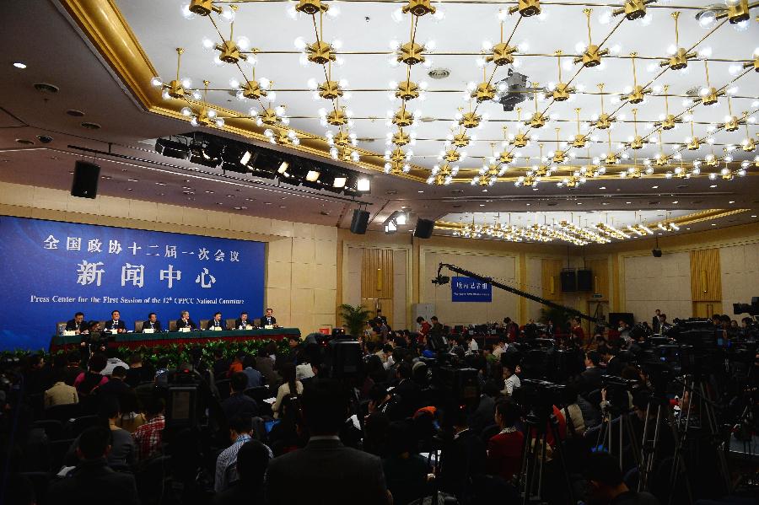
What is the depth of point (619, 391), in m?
3.447
